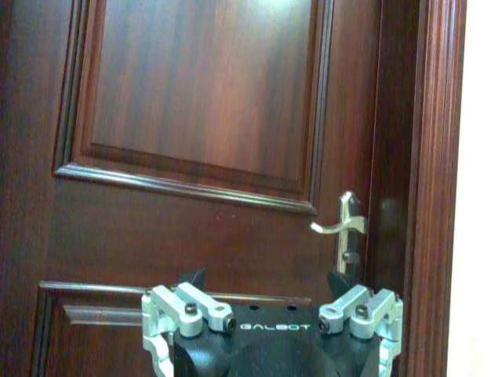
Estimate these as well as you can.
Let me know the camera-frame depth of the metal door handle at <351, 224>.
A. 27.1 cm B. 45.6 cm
B. 45.6 cm
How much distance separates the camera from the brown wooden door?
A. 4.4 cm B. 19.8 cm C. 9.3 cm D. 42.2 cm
D. 42.2 cm
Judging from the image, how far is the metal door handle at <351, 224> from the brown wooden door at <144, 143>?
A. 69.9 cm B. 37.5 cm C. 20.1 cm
B. 37.5 cm
